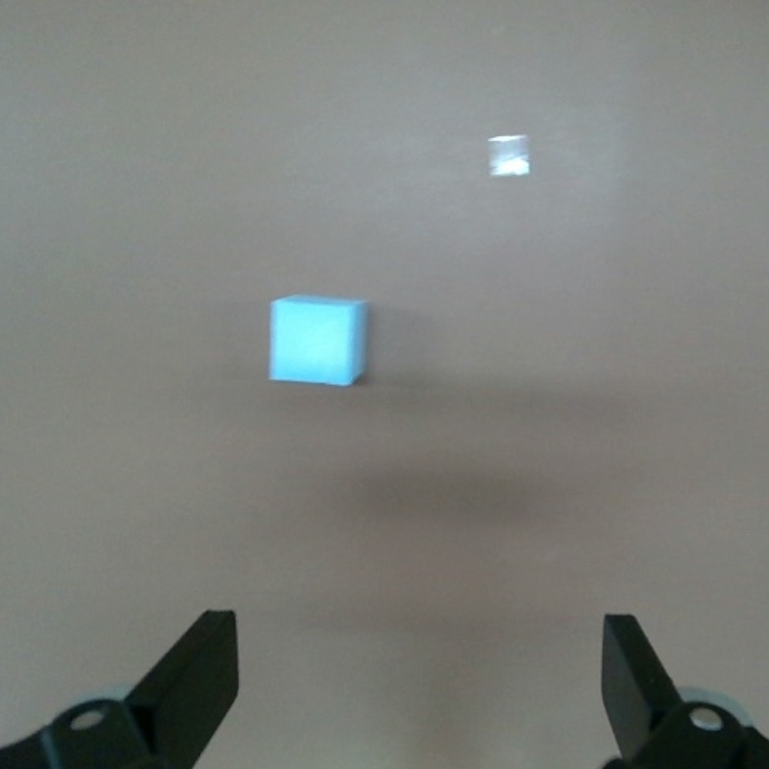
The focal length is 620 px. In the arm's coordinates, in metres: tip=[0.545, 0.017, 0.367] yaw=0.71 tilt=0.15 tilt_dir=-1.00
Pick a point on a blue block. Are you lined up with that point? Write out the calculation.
Blue block: at (319, 332)
Spot straight below the gripper: (457, 362)
Offset right in the picture: about -0.103 m
Offset up in the picture: about 0.035 m
Picture right, in the arm's axes = (cos(yaw), sin(yaw)) = (cos(0.71), sin(0.71)) = (0.758, 0.652)
Picture up, in the arm's axes = (-sin(yaw), cos(yaw)) = (-0.652, 0.758)
Move = offset right * picture right + offset up * picture up = -0.103 * (0.758, 0.652) + 0.035 * (-0.652, 0.758) = (-0.101, -0.041) m
Goal = tip + move = (0.545, 0.017) + (-0.101, -0.041) = (0.444, -0.024) m
Distance to move = sqrt((-0.101)^2 + (-0.041)^2) = 0.109 m
Lined up (within 0.02 m)? 0.109 >= 0.02, so no
